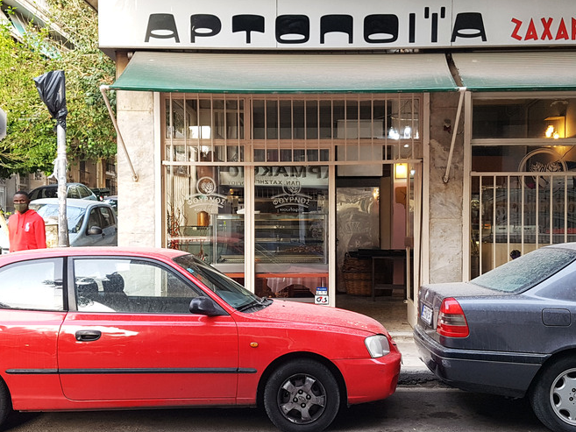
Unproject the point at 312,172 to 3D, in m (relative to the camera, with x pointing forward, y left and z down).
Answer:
(8.36, -0.36, -0.64)

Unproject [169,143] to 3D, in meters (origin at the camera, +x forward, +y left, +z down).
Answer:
(8.26, 1.70, -1.05)

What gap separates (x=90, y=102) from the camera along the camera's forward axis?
45.6 feet

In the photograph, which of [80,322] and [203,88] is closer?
[80,322]

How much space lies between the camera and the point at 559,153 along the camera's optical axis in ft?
26.4

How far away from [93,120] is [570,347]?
43.2 ft

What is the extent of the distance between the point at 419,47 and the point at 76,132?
516 inches

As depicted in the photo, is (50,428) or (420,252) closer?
(50,428)

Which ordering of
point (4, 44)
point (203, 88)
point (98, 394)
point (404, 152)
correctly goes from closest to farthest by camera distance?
point (98, 394)
point (203, 88)
point (404, 152)
point (4, 44)

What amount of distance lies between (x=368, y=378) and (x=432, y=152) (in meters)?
4.43

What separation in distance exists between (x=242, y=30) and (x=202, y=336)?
4824 mm

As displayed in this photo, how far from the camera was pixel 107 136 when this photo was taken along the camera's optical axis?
16577 millimetres

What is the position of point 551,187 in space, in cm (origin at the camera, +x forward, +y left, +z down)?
(810, -371, -40)

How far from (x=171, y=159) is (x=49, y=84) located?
78.9 inches

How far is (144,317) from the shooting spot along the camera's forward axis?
448 centimetres

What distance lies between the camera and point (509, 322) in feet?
14.6

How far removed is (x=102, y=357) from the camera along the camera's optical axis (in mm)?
4359

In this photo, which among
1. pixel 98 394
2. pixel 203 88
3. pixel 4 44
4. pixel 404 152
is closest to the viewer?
pixel 98 394

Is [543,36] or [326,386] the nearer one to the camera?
[326,386]

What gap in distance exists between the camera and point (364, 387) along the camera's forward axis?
4.47 metres

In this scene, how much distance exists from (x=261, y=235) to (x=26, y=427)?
14.3ft

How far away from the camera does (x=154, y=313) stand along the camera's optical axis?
4526 millimetres

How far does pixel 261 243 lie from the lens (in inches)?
333
